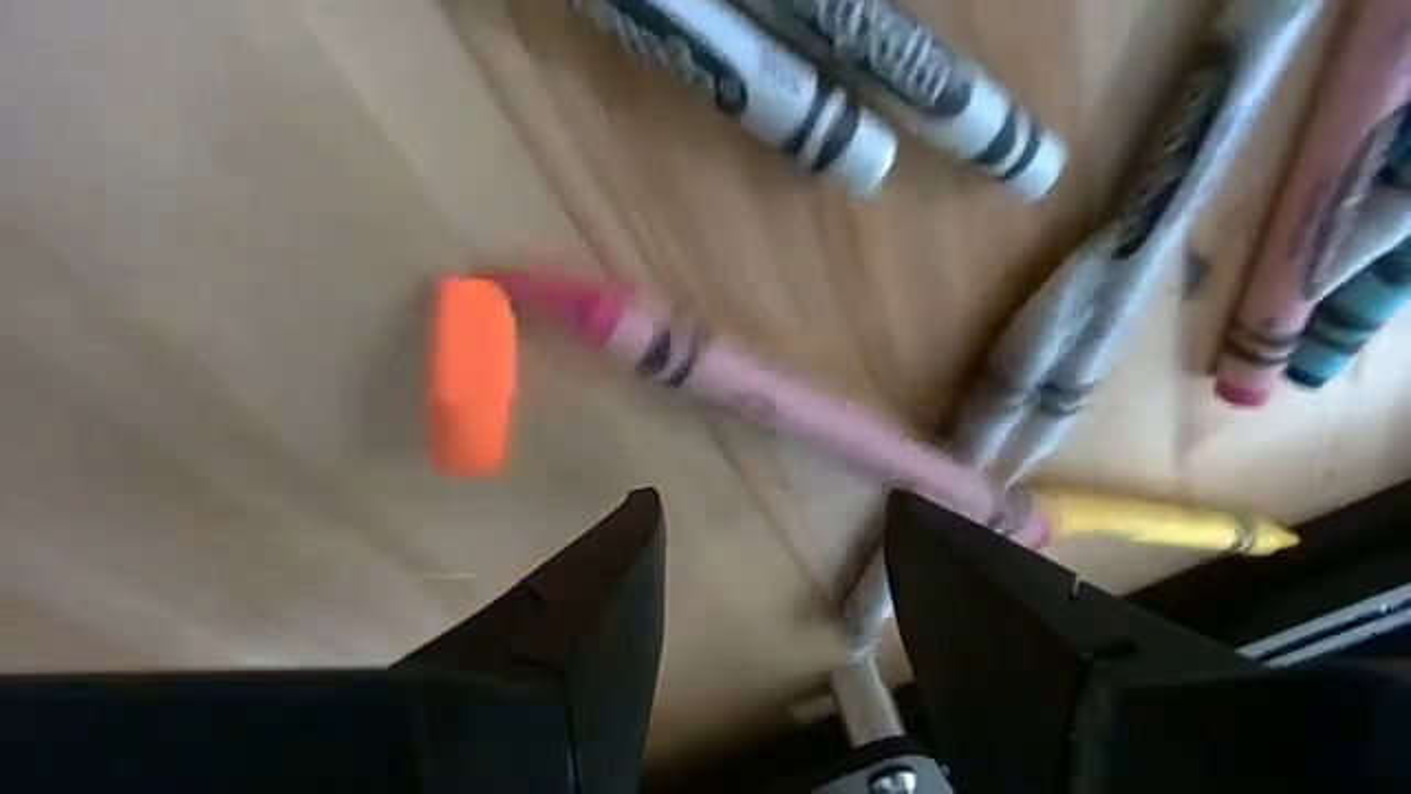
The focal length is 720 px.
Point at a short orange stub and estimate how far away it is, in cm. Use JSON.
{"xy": [468, 373], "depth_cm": 9.0}
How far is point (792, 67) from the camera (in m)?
0.074
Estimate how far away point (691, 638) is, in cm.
14.4
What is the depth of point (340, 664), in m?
0.129
